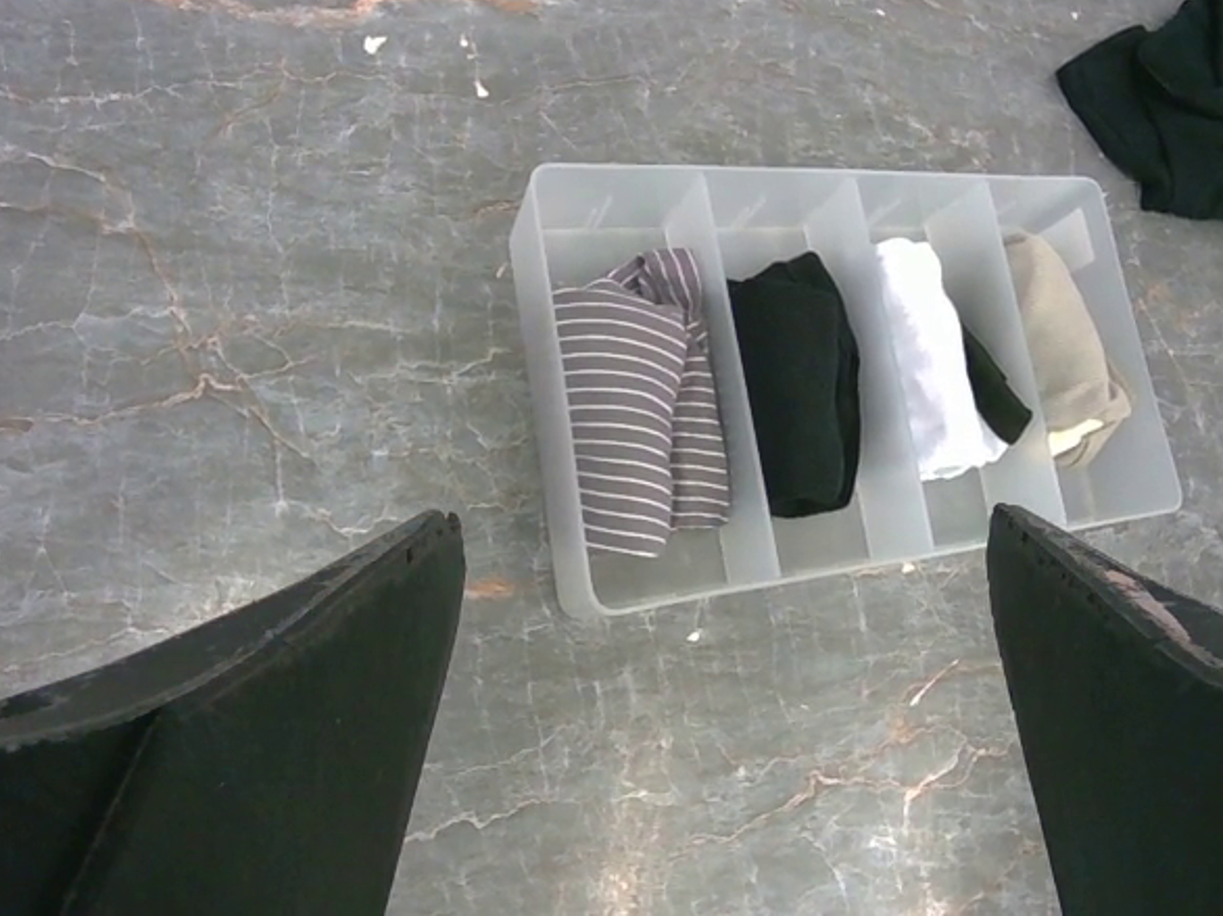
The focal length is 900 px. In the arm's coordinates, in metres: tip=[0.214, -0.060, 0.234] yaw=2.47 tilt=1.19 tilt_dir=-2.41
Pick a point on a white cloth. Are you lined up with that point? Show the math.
White cloth: pixel (956, 441)
Where the gripper would land if lowered straight down: (515, 614)
Offset right in the picture ≈ 0.171 m
Offset up in the picture ≈ 0.069 m
Picture right, in the arm's axes = (cos(yaw), sin(yaw)) = (cos(2.47), sin(2.47)) = (-0.783, 0.622)
Picture up, in the arm's axes = (-sin(yaw), cos(yaw)) = (-0.622, -0.783)
Move = offset right × picture right + offset up × picture up = 0.171 × (-0.783, 0.622) + 0.069 × (-0.622, -0.783) = (-0.177, 0.052) m
Target = tip + move = (0.214, -0.060) + (-0.177, 0.052) = (0.037, -0.008) m
Distance to move = √((-0.177)² + 0.052²) = 0.184 m
Lined up (within 0.02 m)? 0.184 ≥ 0.02, so no
